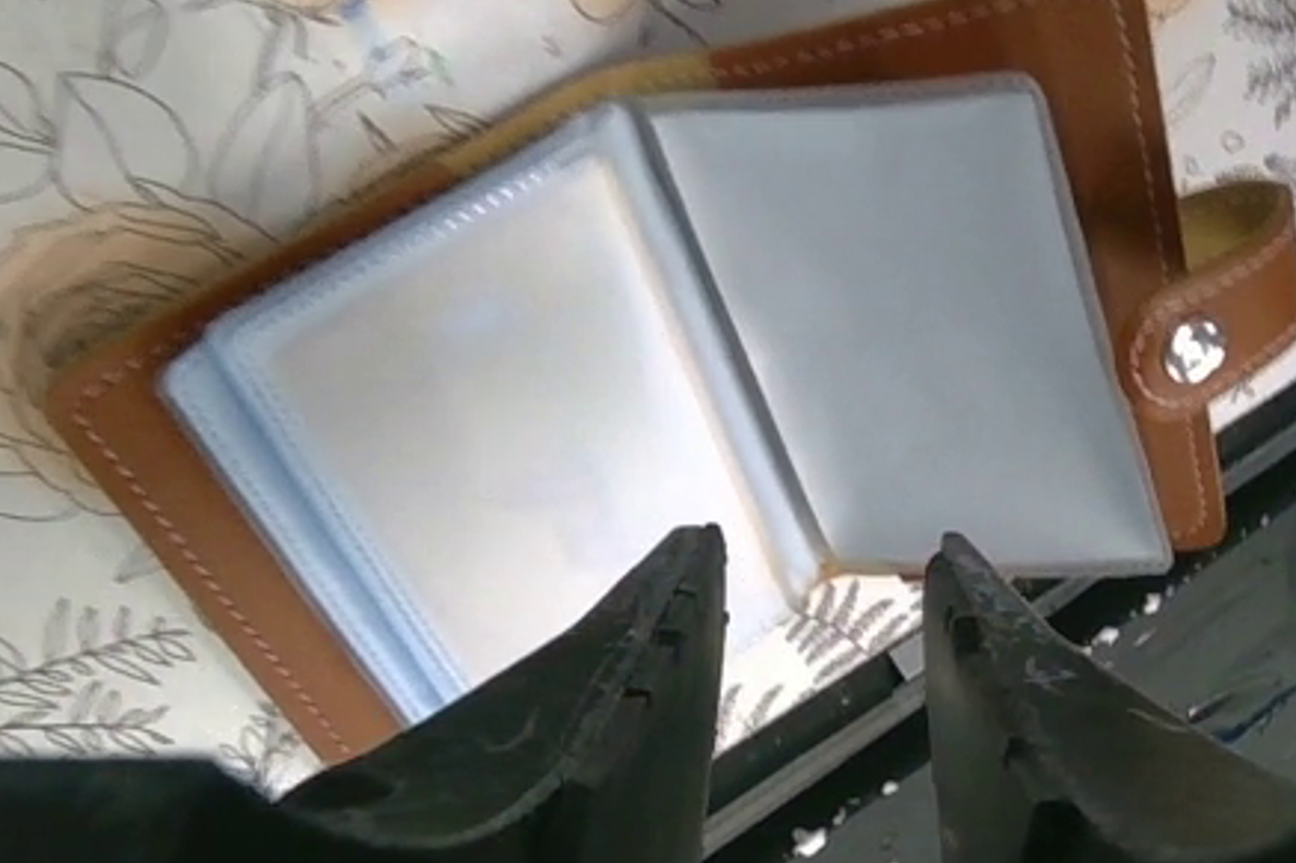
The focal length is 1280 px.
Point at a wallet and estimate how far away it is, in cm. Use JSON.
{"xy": [739, 318], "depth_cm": 19.3}
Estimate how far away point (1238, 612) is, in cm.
32.7
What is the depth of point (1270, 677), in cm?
34.4
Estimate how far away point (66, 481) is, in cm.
16.1
